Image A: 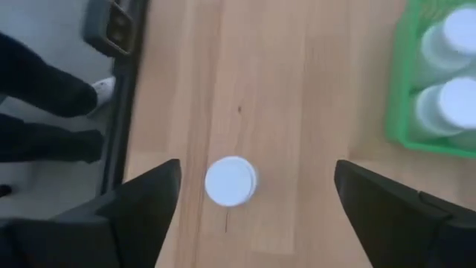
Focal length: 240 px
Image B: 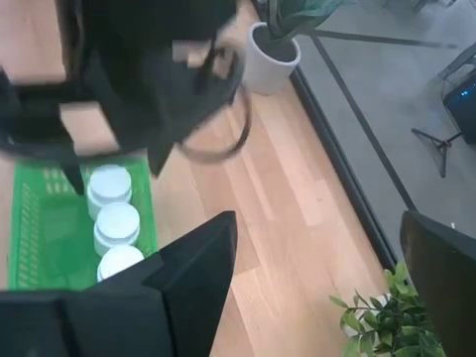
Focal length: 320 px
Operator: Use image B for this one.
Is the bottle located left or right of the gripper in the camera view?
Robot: Left
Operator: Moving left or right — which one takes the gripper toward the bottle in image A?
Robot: Right
